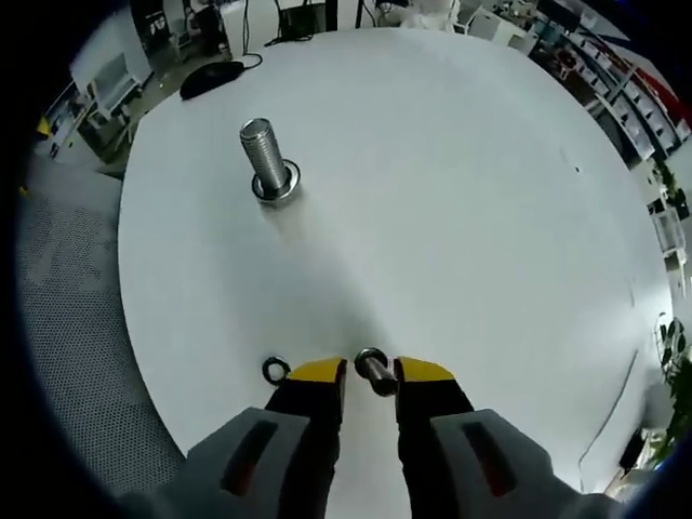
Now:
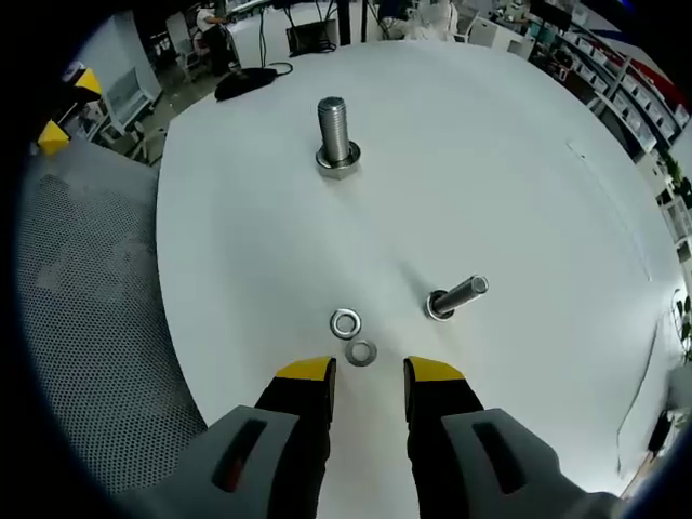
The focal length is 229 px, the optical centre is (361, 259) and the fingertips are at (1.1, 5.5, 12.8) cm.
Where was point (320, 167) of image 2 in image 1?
[256, 195]
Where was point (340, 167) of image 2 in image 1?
[275, 196]
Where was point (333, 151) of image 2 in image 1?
[267, 180]
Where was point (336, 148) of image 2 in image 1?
[270, 176]
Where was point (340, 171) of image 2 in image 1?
[275, 201]
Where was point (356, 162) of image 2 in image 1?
[296, 187]
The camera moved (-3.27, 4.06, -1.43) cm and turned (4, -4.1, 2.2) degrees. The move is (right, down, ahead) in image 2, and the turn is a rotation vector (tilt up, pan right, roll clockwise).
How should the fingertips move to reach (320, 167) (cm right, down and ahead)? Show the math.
In image 1: (256, 195)
Lens distortion: small
Without the rotation = (256, 195) rotated by (-4, 4.1, -2.2) degrees = (275, 217)
Shift in y = 217 − 167 = 50 px
Pixels from centre = 217 − 259 = -42 px
Depth = (focal length × move down − pixels from centre × move ahead) / shift = (229 × 4.06 − (-42) × (-1.43)) / 50 = (929.74 − 60.06) / 50 = 869.68 / 50 = 17.4 cm
Right of the camera ≈ -3.3 cm
Down from the camera ≈ -7.6 cm
From the fingertips = (right, down, depth) − fingertips = (-3.3, -7.6, 17.4) − (1.1, 5.5, 12.8) = (-4.4, -13.1, 4.6) cm
If I closed now, would that point be between the fingertips? no
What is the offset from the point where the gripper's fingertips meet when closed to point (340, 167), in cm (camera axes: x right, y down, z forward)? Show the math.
In image 1: (275, 196)
Lens distortion: small
Without the rotation = (275, 196) rotated by (-4, 4.1, -2.2) degrees = (292, 217)
Shift in y = 217 − 167 = 50 px
Pixels from centre = 217 − 259 = -42 px
Depth = (focal length × move down − pixels from centre × move ahead) / shift = (229 × 4.06 − (-42) × (-1.43)) / 50 = (929.74 − 60.06) / 50 = 869.68 / 50 = 17.4 cm
Right of the camera ≈ -1.7 cm
Down from the camera ≈ -7.5 cm
From the fingertips = (right, down, depth) − fingertips = (-1.7, -7.5, 17.4) − (1.1, 5.5, 12.8) = (-2.8, -13.0, 4.6) cm
If I closed now, would that point be between the fingertips? no
